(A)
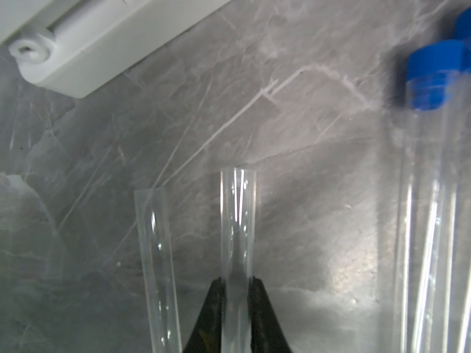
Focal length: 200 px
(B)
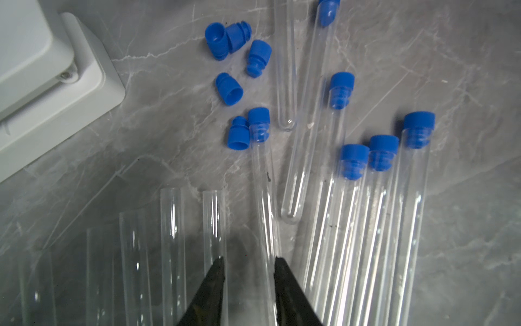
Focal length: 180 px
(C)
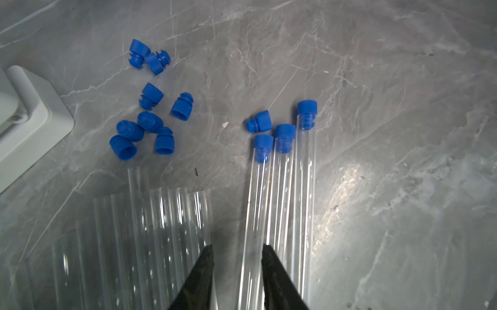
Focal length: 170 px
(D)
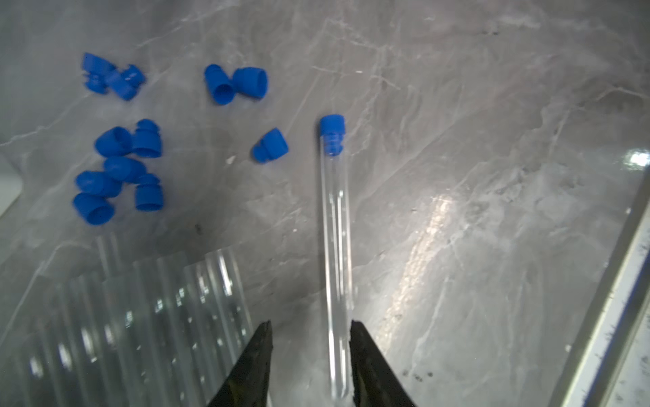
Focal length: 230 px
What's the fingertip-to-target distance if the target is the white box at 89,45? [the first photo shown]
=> 5.1 inches
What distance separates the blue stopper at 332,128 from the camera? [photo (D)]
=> 5.3 inches
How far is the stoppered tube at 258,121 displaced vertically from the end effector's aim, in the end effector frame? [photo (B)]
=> up by 2.2 inches
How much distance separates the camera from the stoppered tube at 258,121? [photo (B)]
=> 4.9 inches
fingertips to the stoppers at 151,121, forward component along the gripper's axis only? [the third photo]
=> 3.2 inches
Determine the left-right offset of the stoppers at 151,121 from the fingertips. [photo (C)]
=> left by 3.0 inches
